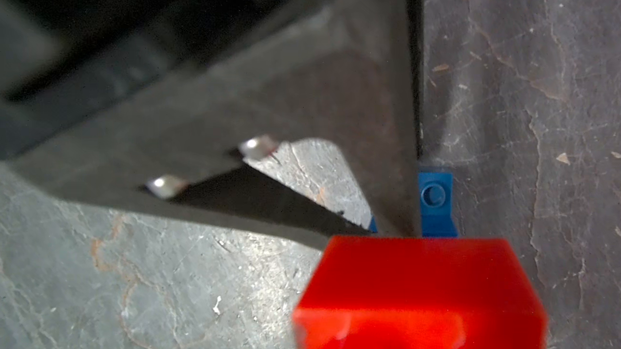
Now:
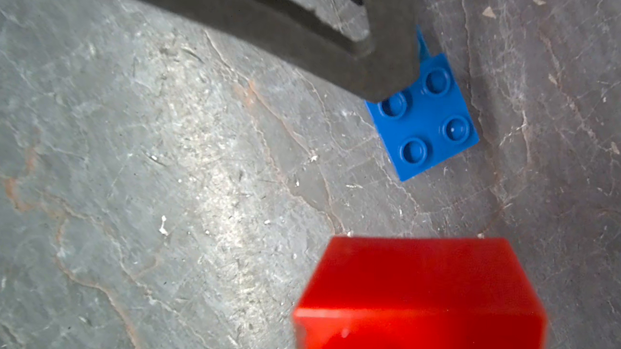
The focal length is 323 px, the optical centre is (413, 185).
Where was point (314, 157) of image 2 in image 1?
hidden
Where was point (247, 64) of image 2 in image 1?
[320, 173]
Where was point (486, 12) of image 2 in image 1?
[561, 158]
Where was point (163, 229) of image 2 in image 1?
[216, 309]
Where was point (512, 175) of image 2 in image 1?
[561, 319]
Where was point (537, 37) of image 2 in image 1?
[610, 189]
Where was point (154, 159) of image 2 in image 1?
[221, 244]
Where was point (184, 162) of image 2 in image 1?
[247, 252]
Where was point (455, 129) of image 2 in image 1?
hidden
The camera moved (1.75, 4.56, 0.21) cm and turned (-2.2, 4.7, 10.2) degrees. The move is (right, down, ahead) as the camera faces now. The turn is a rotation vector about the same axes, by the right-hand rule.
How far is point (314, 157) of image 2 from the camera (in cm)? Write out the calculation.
In image 1: hidden, so can't triangulate
Estimated depth ~ 14.5 cm
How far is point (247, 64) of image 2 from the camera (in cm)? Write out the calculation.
In image 1: (320, 173)
Lens distortion: small, but non-square pixels can throw off triangulation
Estimated depth ~ 13.6 cm
